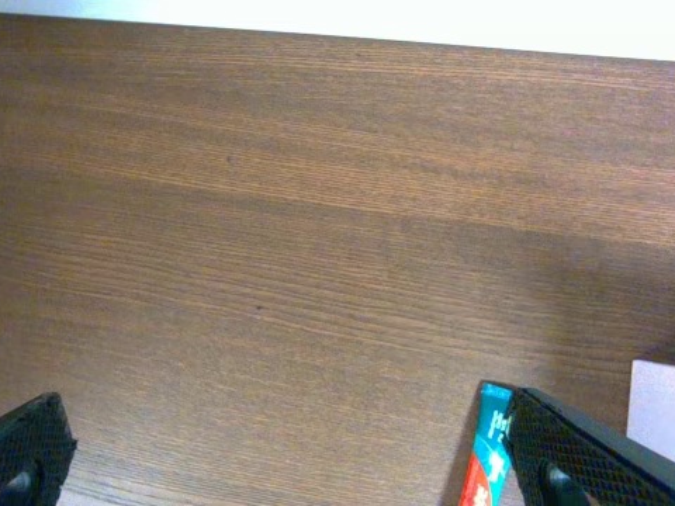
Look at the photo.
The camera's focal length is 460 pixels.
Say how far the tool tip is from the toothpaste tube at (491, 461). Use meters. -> 0.290 meters
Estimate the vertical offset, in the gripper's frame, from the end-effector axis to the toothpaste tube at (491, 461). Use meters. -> 0.202 meters down
